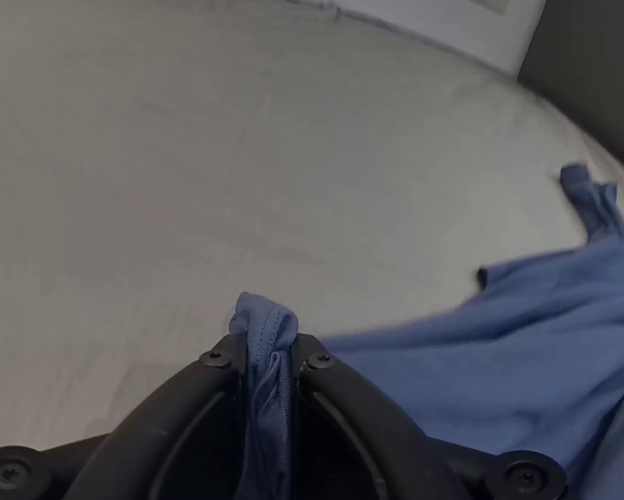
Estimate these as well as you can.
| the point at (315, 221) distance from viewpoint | 20.4 cm |
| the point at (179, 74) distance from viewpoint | 29.2 cm |
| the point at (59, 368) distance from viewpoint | 10.6 cm |
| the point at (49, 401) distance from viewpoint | 9.6 cm |
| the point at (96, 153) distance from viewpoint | 18.7 cm |
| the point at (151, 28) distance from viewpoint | 37.7 cm |
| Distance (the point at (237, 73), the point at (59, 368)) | 32.6 cm |
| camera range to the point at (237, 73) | 32.7 cm |
